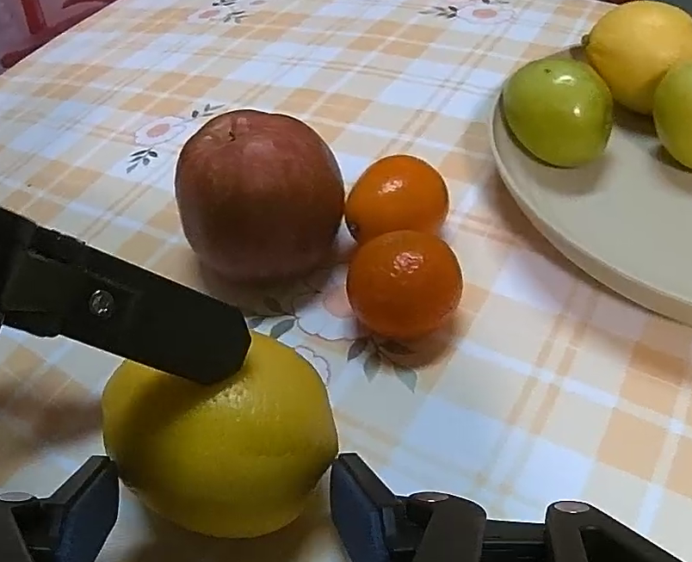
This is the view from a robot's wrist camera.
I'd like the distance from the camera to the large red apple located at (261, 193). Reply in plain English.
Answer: The camera sees the large red apple located at (261, 193) at a depth of 8.2in.
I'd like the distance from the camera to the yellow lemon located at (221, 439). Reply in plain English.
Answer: The camera sees the yellow lemon located at (221, 439) at a depth of 5.0in.
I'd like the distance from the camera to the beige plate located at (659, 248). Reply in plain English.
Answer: The camera sees the beige plate located at (659, 248) at a depth of 8.8in.
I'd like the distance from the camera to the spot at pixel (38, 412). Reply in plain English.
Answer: The camera sees the spot at pixel (38, 412) at a depth of 8.3in.
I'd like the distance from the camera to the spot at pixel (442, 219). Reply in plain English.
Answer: The camera sees the spot at pixel (442, 219) at a depth of 9.2in.
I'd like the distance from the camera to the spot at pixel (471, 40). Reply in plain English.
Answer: The camera sees the spot at pixel (471, 40) at a depth of 14.7in.
